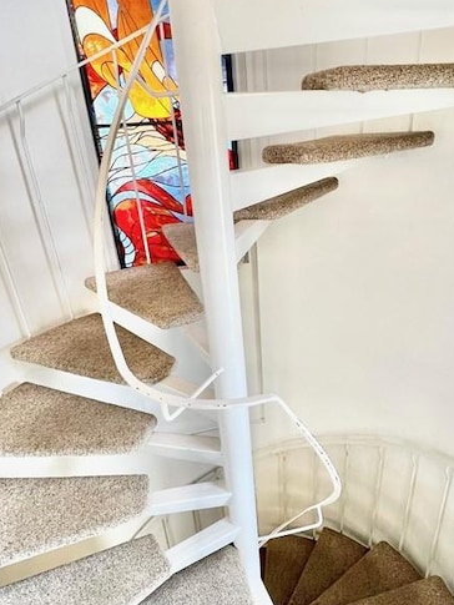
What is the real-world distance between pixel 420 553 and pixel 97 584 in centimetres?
168

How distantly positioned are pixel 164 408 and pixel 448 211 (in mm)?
1192

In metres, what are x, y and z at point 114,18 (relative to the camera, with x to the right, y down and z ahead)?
(-0.41, -1.05, 2.01)

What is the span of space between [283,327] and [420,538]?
48.9 inches

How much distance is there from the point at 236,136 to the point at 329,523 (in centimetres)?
236

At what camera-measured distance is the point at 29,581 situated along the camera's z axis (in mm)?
1411

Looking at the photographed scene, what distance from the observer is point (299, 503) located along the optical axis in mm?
2817

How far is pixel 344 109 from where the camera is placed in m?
1.28

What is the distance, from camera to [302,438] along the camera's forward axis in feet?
8.62

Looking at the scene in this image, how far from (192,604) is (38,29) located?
204 cm

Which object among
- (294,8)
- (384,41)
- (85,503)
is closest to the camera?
(294,8)

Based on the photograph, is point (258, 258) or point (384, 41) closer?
point (384, 41)

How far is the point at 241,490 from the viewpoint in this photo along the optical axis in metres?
1.55

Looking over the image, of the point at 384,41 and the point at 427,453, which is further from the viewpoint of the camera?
the point at 427,453

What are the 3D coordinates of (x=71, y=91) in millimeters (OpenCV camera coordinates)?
(-594, -805, 2063)

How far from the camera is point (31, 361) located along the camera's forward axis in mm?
1733

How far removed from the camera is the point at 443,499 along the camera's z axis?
6.92 ft

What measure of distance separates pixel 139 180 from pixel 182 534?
2087 millimetres

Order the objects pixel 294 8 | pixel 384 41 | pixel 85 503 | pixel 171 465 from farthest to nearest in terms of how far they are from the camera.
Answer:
1. pixel 171 465
2. pixel 384 41
3. pixel 85 503
4. pixel 294 8

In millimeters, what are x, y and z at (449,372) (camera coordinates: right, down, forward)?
(902, 286, 1928)

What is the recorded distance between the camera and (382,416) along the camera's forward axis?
7.59 feet

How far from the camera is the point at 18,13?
6.13 ft

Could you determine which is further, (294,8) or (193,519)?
(193,519)
